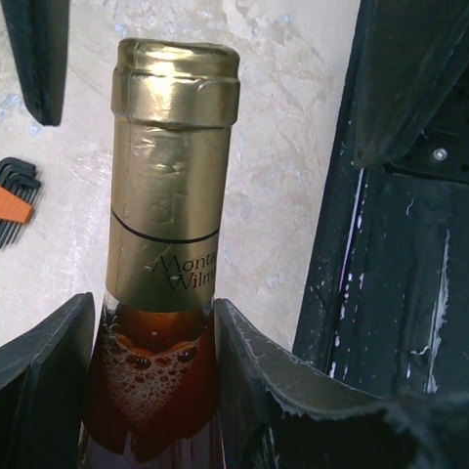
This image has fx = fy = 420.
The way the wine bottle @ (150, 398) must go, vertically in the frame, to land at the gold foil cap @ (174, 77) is up.
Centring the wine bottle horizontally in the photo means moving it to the right.
